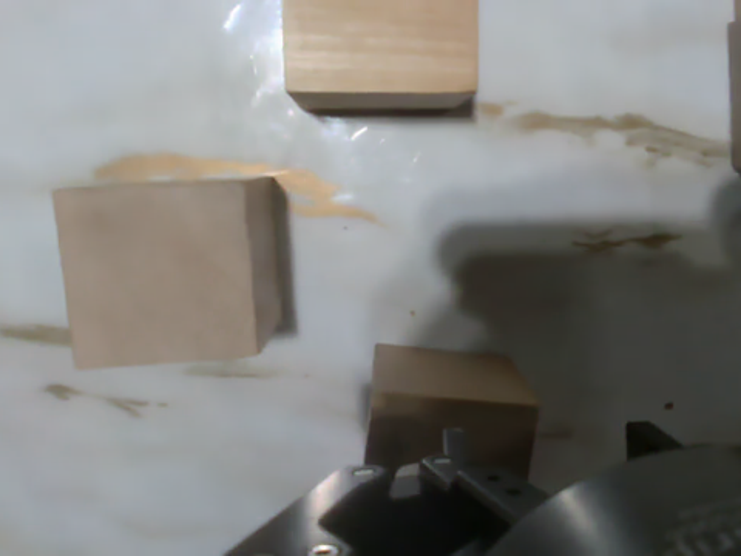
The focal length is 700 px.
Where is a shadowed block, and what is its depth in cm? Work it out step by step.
Location: (442, 391)
Endpoints: (371, 405), (536, 419)
Span in pixels = sqrt((536 - 371)^2 + (419 - 405)^2) = 166 px
Real span: about 5.6 cm
Distance from the camera = focal length * real span / span in pixels = 700 * 5.6 / 166 = 23.6 cm
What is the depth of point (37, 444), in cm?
28.8
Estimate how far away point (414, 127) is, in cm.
27.9
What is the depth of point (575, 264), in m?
0.29
